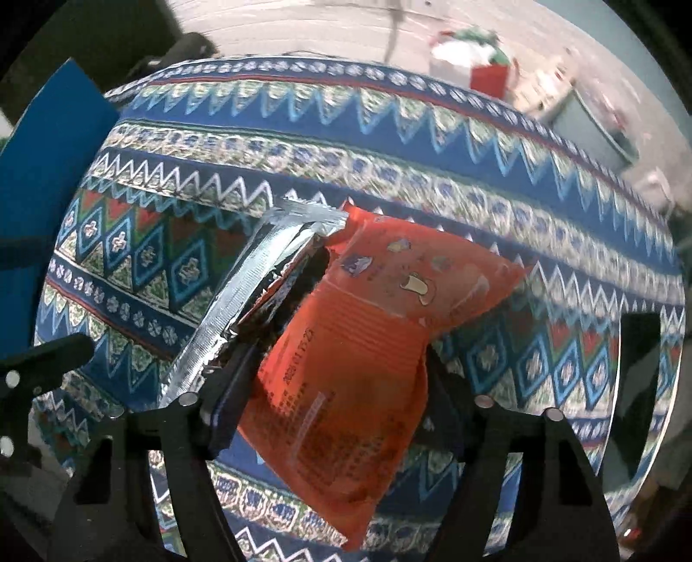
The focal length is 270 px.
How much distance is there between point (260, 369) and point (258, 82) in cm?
20.1

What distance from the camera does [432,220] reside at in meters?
0.148

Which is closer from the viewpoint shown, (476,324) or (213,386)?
(213,386)

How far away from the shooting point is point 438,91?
0.470 ft

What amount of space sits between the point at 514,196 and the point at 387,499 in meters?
0.204

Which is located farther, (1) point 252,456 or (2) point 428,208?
(2) point 428,208

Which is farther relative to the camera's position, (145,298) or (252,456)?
(145,298)

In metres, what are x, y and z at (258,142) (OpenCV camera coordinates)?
(-0.052, -0.093, 0.160)

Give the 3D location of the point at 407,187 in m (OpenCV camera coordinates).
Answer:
(0.044, -0.056, 0.151)

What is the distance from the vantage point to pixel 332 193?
0.153 meters

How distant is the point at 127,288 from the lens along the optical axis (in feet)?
0.467

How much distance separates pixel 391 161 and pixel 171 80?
225mm

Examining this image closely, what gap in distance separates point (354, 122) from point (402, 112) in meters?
0.034

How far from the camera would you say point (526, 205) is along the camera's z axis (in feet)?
0.460

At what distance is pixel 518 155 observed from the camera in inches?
5.47

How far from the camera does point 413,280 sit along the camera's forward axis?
8.7cm

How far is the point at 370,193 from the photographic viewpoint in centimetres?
15.2

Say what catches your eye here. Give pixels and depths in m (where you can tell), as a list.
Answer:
- orange snack packet [358, 328]
- silver foil packet [242, 294]: 0.104 m
- patterned tablecloth [432, 172]: 0.150 m
